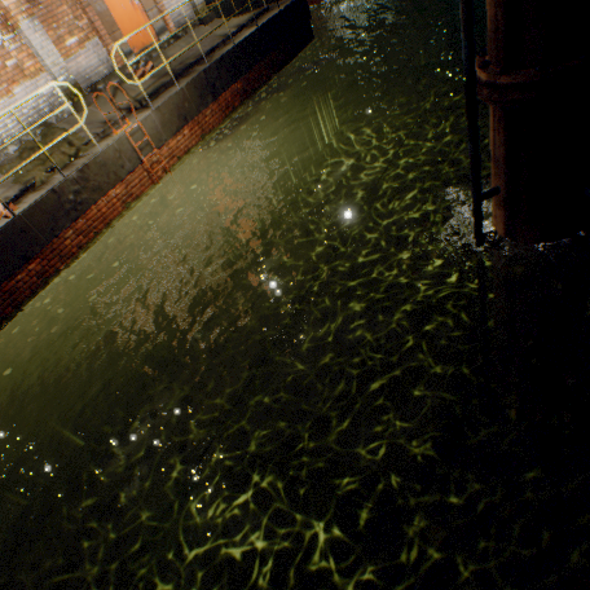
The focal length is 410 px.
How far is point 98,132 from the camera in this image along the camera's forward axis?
996 centimetres

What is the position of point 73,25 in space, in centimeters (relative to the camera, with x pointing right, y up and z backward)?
(-525, 632, -1085)

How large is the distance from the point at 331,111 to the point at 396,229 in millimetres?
6211

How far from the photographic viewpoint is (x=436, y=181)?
1343cm

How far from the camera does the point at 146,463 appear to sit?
896 centimetres

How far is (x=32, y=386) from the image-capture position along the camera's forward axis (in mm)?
8266

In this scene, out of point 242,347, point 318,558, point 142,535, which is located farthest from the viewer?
point 242,347

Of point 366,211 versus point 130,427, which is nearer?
point 130,427

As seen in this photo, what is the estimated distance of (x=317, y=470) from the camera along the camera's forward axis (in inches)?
302

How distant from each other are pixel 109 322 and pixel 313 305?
5024 mm

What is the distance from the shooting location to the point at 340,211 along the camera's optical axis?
548 inches

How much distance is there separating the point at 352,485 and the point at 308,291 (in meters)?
5.79

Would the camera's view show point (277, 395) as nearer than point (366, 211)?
Yes

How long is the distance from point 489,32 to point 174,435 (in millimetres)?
9013

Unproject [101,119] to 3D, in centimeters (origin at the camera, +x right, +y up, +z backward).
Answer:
(-459, 410, -1059)

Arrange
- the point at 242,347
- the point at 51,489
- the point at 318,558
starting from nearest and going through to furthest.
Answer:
the point at 318,558 < the point at 51,489 < the point at 242,347

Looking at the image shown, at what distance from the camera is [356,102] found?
19689 mm

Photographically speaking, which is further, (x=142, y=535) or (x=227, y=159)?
(x=227, y=159)

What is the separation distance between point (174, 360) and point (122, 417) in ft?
5.96

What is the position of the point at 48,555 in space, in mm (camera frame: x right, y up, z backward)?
(-4913, -5209, -7887)

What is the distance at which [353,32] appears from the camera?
1900 cm

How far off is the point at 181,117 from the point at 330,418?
8017mm

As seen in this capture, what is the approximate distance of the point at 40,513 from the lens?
828 centimetres
